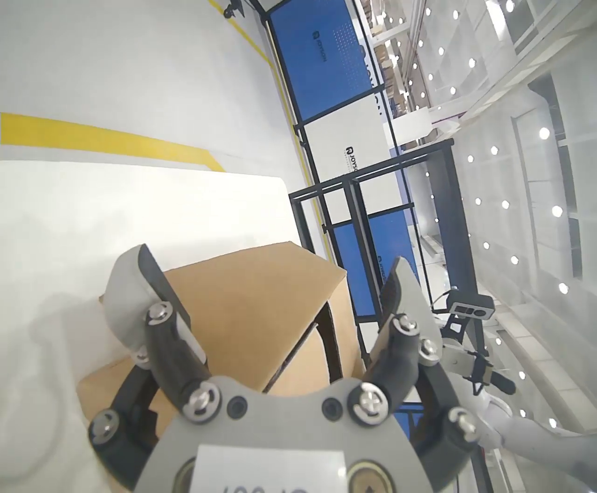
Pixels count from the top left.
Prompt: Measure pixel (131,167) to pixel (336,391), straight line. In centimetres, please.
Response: approx. 28.3 cm

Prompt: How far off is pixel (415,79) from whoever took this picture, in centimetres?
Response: approx. 439.1 cm

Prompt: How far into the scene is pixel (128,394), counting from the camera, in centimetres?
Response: approx. 7.6 cm

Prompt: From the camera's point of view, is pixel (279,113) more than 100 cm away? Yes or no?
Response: yes

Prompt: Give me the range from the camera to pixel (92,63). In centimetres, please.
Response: approx. 78.5 cm

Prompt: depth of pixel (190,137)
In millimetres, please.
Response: approx. 1199 mm

